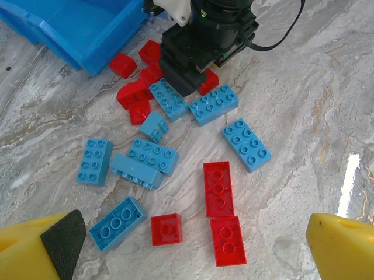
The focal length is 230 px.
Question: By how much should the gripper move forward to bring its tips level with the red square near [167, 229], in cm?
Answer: 12.4

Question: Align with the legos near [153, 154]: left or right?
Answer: left

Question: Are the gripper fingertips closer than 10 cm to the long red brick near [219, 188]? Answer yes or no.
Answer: no

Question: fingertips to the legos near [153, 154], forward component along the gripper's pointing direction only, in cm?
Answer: 19.3

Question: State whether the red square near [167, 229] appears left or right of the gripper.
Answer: left

